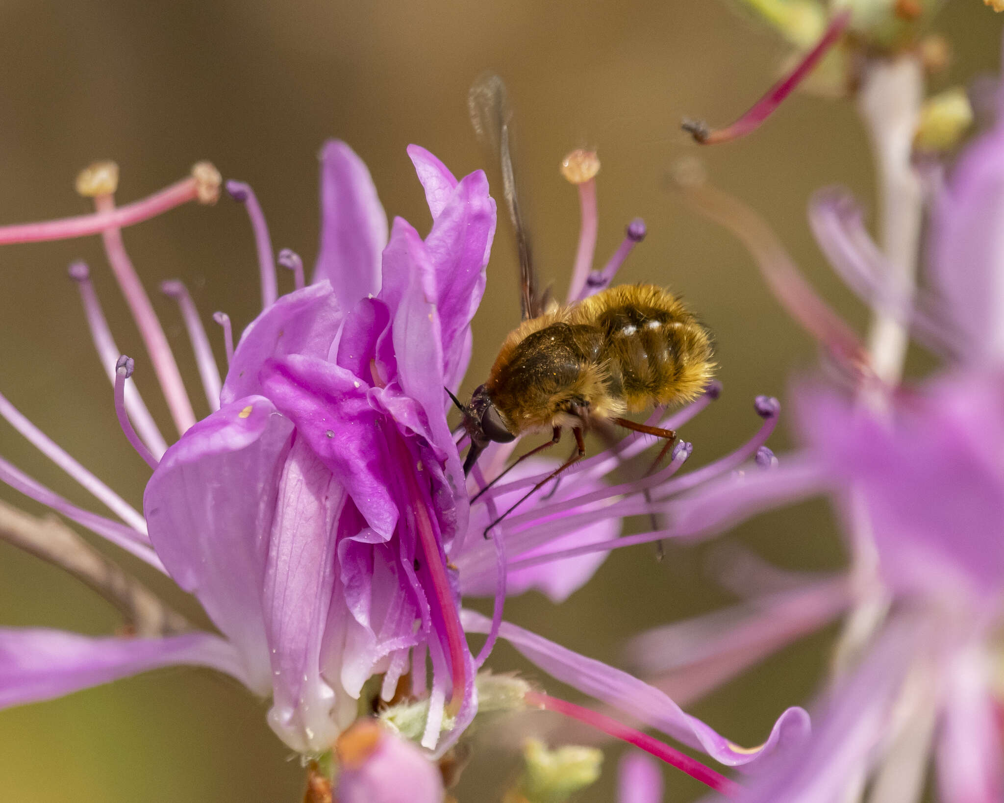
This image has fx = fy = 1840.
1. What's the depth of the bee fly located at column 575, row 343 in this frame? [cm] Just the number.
7.2
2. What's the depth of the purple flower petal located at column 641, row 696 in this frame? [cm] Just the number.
6.7
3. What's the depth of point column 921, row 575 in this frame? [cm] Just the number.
5.9
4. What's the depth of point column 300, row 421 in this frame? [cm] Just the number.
6.1
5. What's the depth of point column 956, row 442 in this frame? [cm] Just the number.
5.5
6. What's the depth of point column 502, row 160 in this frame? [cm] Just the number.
7.4
